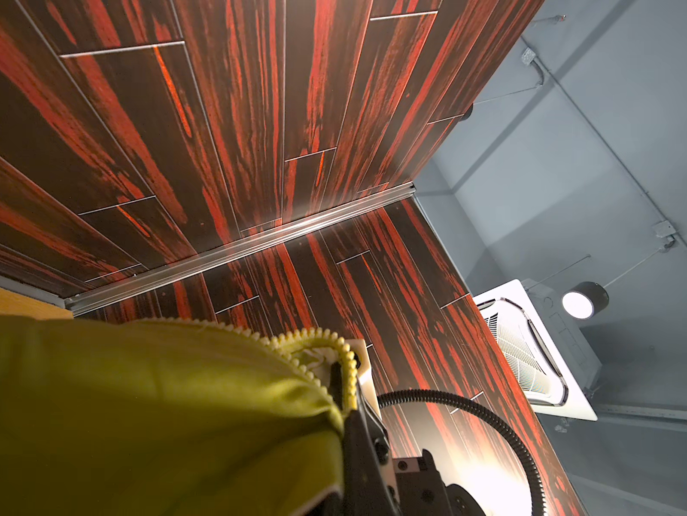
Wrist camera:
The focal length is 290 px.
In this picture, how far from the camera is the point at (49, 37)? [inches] 9.9 in or so.
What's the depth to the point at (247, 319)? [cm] 71.9 cm from the camera.
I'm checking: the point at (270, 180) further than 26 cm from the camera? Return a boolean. true
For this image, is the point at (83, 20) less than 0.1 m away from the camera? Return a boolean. false
